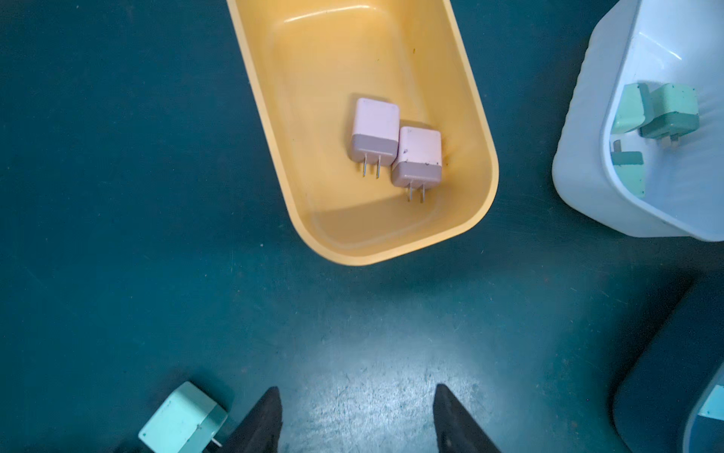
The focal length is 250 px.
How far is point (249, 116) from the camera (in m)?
0.235
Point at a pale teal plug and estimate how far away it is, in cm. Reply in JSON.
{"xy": [182, 419], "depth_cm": 19.4}
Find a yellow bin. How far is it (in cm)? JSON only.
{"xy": [313, 70], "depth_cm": 24.2}
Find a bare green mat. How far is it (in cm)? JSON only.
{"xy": [118, 236], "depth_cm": 21.8}
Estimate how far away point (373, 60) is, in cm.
24.9
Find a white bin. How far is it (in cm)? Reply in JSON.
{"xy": [580, 164], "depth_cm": 22.9}
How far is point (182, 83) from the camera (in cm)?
23.0
